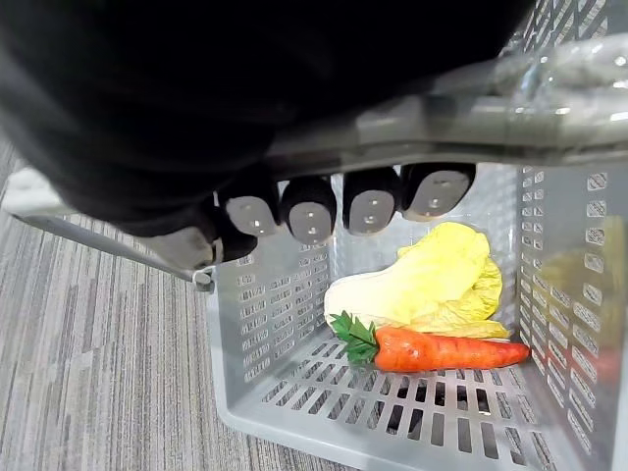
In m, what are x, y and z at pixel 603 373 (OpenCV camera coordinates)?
(0.125, 0.053, 0.123)

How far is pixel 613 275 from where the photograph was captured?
4.65 inches

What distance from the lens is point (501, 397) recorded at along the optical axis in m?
0.23

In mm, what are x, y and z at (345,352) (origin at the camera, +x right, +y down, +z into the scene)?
(41, 109, 310)

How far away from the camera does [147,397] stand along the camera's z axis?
0.69m

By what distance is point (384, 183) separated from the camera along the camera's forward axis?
2.93 inches

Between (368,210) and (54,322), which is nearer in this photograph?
(368,210)

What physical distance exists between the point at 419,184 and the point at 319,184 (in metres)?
0.03

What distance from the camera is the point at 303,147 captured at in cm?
6.7

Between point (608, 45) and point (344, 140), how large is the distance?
4.7 cm

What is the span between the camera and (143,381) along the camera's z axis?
2.360 ft

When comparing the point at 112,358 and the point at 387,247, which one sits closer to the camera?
the point at 387,247

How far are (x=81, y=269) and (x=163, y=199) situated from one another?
113.6 centimetres

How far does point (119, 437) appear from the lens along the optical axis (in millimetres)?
662

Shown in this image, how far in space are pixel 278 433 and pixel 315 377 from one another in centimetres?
6.6

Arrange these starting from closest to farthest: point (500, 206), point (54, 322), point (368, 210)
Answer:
point (368, 210) → point (500, 206) → point (54, 322)

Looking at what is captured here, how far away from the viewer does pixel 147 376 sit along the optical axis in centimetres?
72.3

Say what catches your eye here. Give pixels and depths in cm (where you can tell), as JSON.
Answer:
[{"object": "grey plastic basket", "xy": [286, 334]}, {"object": "pale yellow cabbage", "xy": [432, 279]}, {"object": "basket handle", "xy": [510, 108], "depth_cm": 5.3}, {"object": "carrot", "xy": [442, 349], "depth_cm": 28.4}]
